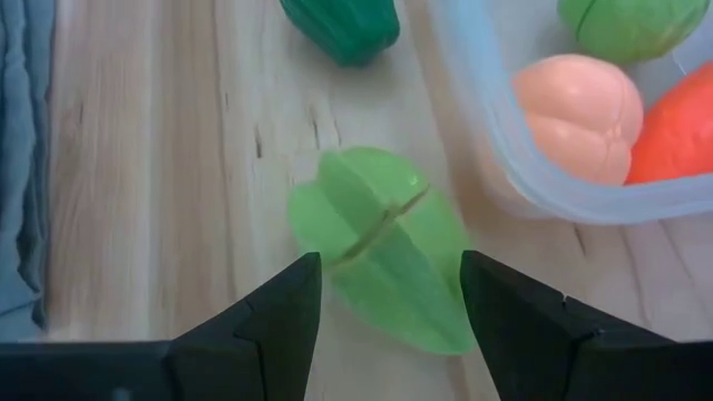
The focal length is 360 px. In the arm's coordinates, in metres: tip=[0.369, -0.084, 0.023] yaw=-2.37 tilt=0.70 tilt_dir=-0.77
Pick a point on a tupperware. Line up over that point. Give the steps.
Tupperware: pixel (498, 33)
Spot straight below the gripper: (393, 264)
Offset right in the image ≈ 0.058 m
Offset up in the image ≈ 0.122 m
Image right, in the arm's axes = (cos(yaw), sin(yaw)) = (cos(-2.37), sin(-2.37)) = (-0.717, -0.697)
Image up, in the arm's axes = (-sin(yaw), cos(yaw)) = (0.697, -0.717)
Move = offset right × image right + offset up × image up = 0.058 × (-0.717, -0.697) + 0.122 × (0.697, -0.717) = (0.043, -0.128) m
Target = tip + move = (0.369, -0.084) + (0.043, -0.128) = (0.412, -0.212) m
Length of the move = √(0.043² + (-0.128)²) = 0.135 m
Lined up before the move (within 0.02 m)? 0.135 ≥ 0.02, so no
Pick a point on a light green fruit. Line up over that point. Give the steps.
Light green fruit: pixel (372, 217)
Spot straight below the gripper: (393, 264)
Offset right in the image ≈ -0.006 m
Offset up in the image ≈ 0.014 m
Image right, in the arm's axes = (cos(yaw), sin(yaw)) = (cos(-2.37), sin(-2.37)) = (-0.717, -0.697)
Image up, in the arm's axes = (-sin(yaw), cos(yaw)) = (0.697, -0.717)
Move = offset right × image right + offset up × image up = -0.006 × (-0.717, -0.697) + 0.014 × (0.697, -0.717) = (0.014, -0.006) m
Target = tip + move = (0.369, -0.084) + (0.014, -0.006) = (0.383, -0.090) m
Length of the move = √(0.014² + (-0.006)²) = 0.015 m
Lined up before the move (within 0.02 m)? 0.015 < 0.02, so yes
